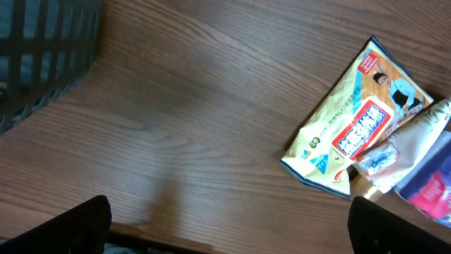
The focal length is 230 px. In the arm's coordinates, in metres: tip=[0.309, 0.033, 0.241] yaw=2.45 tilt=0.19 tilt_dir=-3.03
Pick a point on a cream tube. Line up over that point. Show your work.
Cream tube: at (385, 164)
Going straight down, the gripper lands at: (203, 96)
Error right in the picture ~ 0.257 m
Error up in the picture ~ -0.089 m
Picture right, in the arm's axes = (cos(yaw), sin(yaw)) = (cos(2.45), sin(2.45)) = (-0.770, 0.638)
Picture up, in the arm's axes = (-sin(yaw), cos(yaw)) = (-0.638, -0.770)
Move = error right * picture right + error up * picture up = 0.257 * (-0.770, 0.638) + (-0.089) * (-0.638, -0.770) = (-0.141, 0.232) m
Target = tip + move = (0.309, 0.033) + (-0.141, 0.232) = (0.168, 0.265) m
Length of the move = sqrt((-0.141)**2 + 0.232**2) = 0.271 m
Already lined up (within 0.02 m)? 0.271 >= 0.02, so no
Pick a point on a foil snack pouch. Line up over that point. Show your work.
Foil snack pouch: at (376, 99)
Going straight down, the gripper lands at: (203, 96)
Error right in the picture ~ 0.248 m
Error up in the picture ~ 0.000 m
Picture right, in the arm's axes = (cos(yaw), sin(yaw)) = (cos(2.45), sin(2.45)) = (-0.770, 0.638)
Picture up, in the arm's axes = (-sin(yaw), cos(yaw)) = (-0.638, -0.770)
Move = error right * picture right + error up * picture up = 0.248 * (-0.770, 0.638) + 0.000 * (-0.638, -0.770) = (-0.191, 0.158) m
Target = tip + move = (0.309, 0.033) + (-0.191, 0.158) = (0.118, 0.191) m
Length of the move = sqrt((-0.191)**2 + 0.158**2) = 0.248 m
Already lined up (within 0.02 m)? 0.248 >= 0.02, so no
